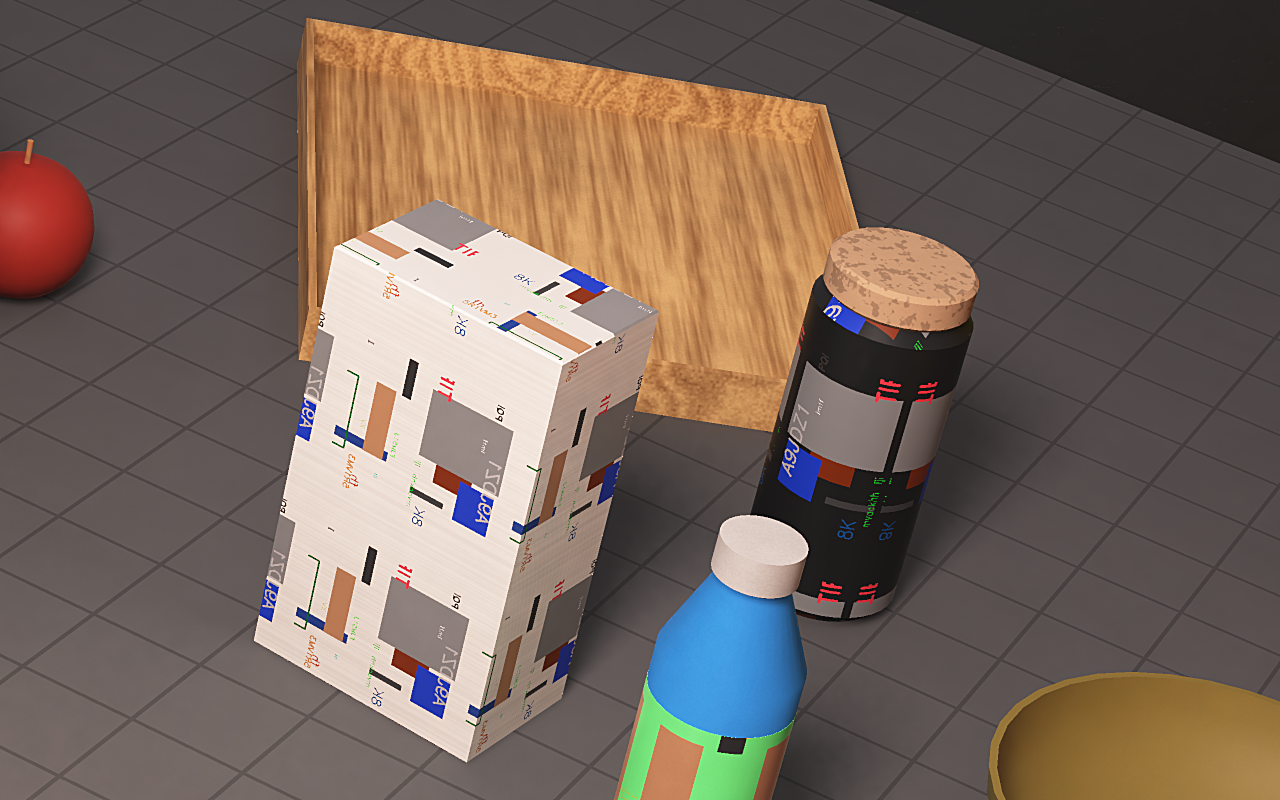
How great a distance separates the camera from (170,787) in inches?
53.12

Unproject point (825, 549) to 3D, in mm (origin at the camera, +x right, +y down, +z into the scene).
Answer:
(72, 58, 1517)

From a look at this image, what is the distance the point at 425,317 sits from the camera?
1346 mm

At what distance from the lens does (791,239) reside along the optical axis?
1.823 metres

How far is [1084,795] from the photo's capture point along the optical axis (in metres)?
1.444

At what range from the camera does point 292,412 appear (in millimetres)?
1589

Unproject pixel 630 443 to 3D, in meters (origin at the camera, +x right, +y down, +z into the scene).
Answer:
(-0.004, 0.018, 1.628)

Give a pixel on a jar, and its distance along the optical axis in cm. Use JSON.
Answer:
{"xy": [866, 413], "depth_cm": 148.7}

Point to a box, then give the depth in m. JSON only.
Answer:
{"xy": [452, 475], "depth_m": 1.361}

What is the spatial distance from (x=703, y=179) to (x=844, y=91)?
6.38 inches

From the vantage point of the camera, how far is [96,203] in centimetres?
170.9

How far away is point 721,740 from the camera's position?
1287 millimetres

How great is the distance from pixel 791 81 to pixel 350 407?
659 mm

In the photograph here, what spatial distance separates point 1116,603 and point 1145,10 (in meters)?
3.232

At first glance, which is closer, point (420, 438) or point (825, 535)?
point (420, 438)

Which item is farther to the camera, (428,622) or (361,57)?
(361,57)

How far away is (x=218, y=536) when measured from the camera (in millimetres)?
1496

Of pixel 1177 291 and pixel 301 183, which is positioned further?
pixel 1177 291
